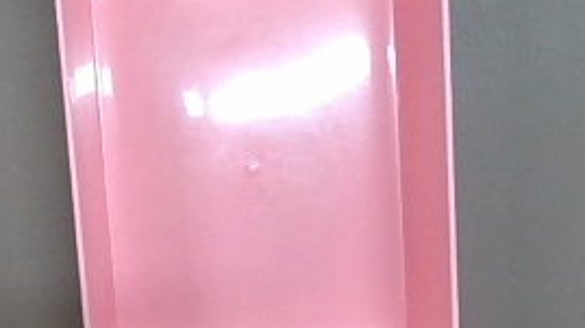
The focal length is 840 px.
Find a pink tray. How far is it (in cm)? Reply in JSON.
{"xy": [255, 53], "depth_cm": 60.9}
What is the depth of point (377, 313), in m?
0.635
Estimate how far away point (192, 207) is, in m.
0.628
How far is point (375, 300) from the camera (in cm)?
63.3
